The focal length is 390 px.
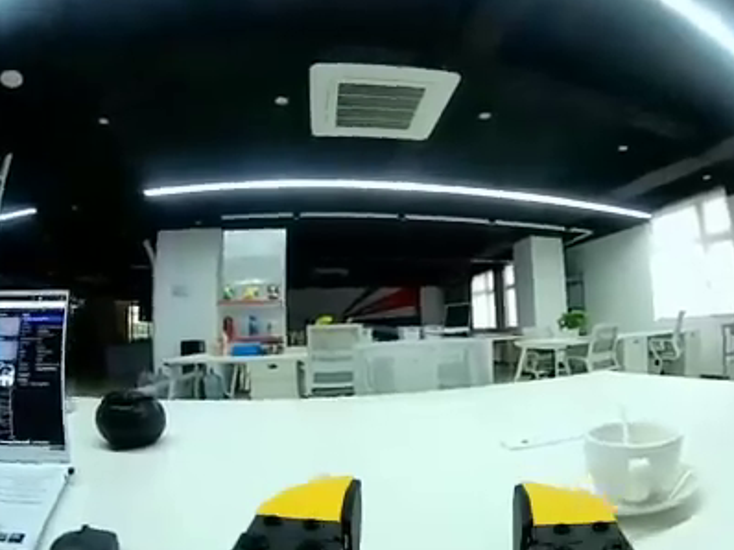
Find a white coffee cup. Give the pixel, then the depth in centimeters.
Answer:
(633, 458), 24.5 centimeters

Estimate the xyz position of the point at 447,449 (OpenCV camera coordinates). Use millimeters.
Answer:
(117, 265, 542)

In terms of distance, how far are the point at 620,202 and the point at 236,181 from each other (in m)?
4.814

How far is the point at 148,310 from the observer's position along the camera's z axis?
5131 mm

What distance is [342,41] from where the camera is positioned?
2067 millimetres

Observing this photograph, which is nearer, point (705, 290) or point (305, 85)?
point (305, 85)

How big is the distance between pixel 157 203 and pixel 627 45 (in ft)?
16.825

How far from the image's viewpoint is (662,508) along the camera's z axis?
0.705 feet

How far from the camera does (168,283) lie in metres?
5.135

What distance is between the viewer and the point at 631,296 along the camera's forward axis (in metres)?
5.016

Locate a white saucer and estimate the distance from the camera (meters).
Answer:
(674, 490), 0.230 meters

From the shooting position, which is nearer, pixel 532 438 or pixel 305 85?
pixel 532 438

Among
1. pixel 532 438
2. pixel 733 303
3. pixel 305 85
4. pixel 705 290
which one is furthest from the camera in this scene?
pixel 705 290

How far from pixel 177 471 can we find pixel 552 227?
6.098m

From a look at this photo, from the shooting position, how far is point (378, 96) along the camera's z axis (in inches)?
96.37

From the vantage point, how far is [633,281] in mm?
5008

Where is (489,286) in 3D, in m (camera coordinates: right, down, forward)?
(1.815, 0.169, 5.584)

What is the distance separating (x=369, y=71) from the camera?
2.164 meters

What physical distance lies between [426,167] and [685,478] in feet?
12.400
